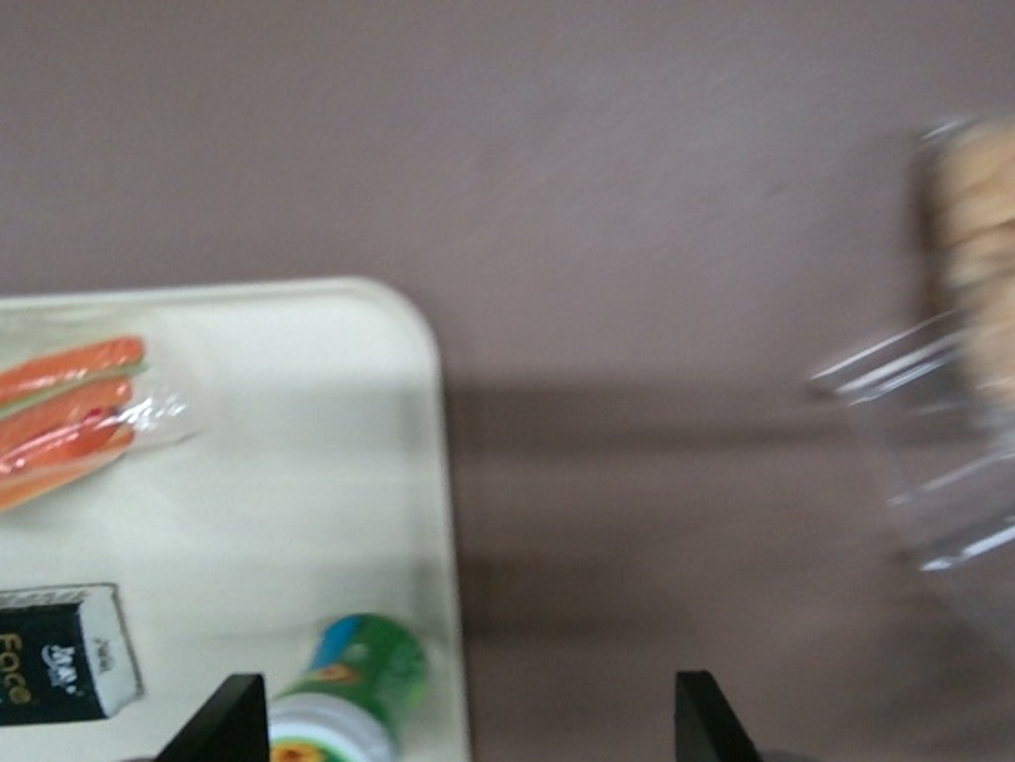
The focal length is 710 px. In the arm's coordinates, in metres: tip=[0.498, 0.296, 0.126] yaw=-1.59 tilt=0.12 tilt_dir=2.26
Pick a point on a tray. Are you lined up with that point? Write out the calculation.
Tray: pixel (297, 514)
Going straight down, the gripper lands at: (530, 497)
Offset right in the picture ≈ -0.100 m
Offset up in the picture ≈ -0.008 m
Picture right, in the arm's axes = (cos(yaw), sin(yaw)) = (cos(-1.59), sin(-1.59)) = (-0.019, -1.000)
Picture up, in the arm's axes = (-sin(yaw), cos(yaw)) = (1.000, -0.019)
Move = offset right · picture right + offset up · picture up = -0.100 · (-0.019, -1.000) + (-0.008) · (1.000, -0.019) = (-0.006, 0.100) m
Target = tip + move = (0.498, 0.296) + (-0.006, 0.100) = (0.492, 0.396) m
Distance to move = √((-0.006)² + 0.100²) = 0.100 m
Lined up (within 0.02 m)? 0.100 ≥ 0.02, so no
